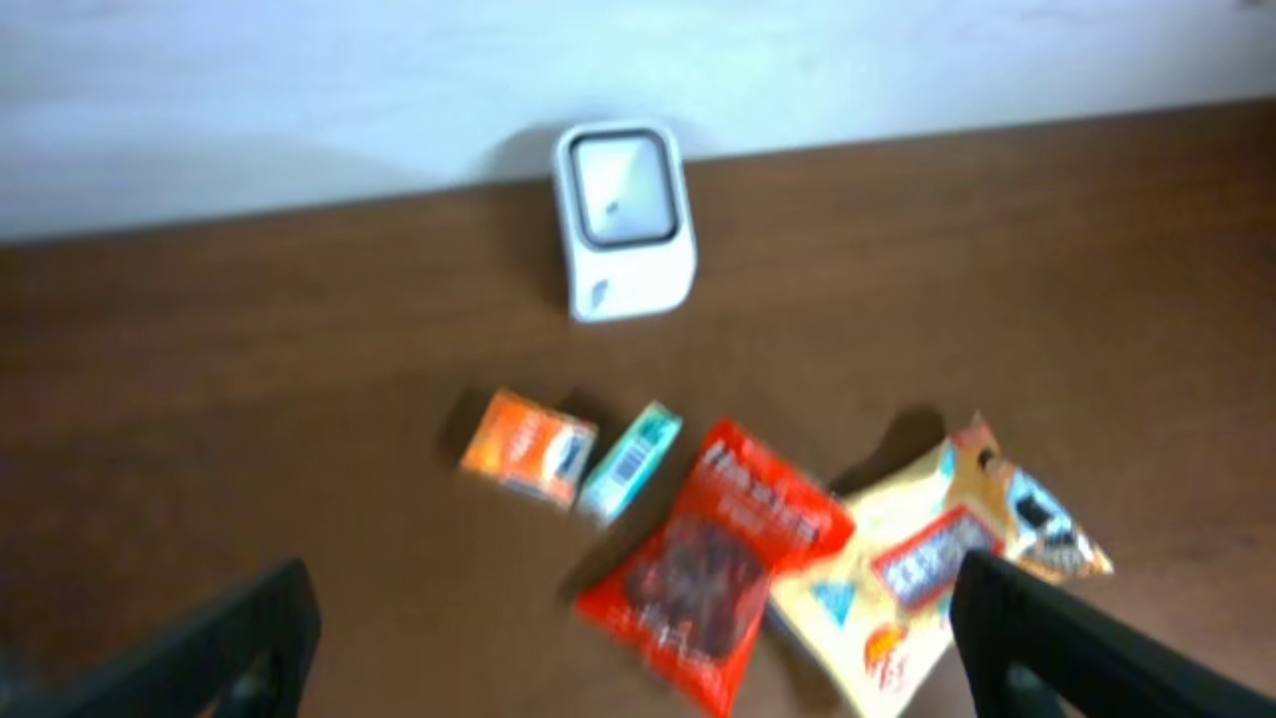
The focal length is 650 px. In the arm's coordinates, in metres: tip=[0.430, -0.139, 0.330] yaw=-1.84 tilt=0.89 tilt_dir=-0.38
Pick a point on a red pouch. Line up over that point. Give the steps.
Red pouch: at (754, 521)
Spot straight below the gripper: (557, 638)
Offset right in the image ≈ 0.117 m
Offset up in the image ≈ 0.069 m
Image right, in the arm's axes = (cos(yaw), sin(yaw)) = (cos(-1.84), sin(-1.84)) = (-0.266, -0.964)
Image up, in the arm's axes = (-sin(yaw), cos(yaw)) = (0.964, -0.266)
Move = offset right · image right + offset up · image up = 0.117 · (-0.266, -0.964) + 0.069 · (0.964, -0.266) = (0.035, -0.131) m
New position = tip + move = (0.430, -0.139) + (0.035, -0.131) = (0.465, -0.270) m
Distance to move = √(0.035² + (-0.131)²) = 0.136 m
Already lined up (within 0.02 m)? 0.136 ≥ 0.02, so no
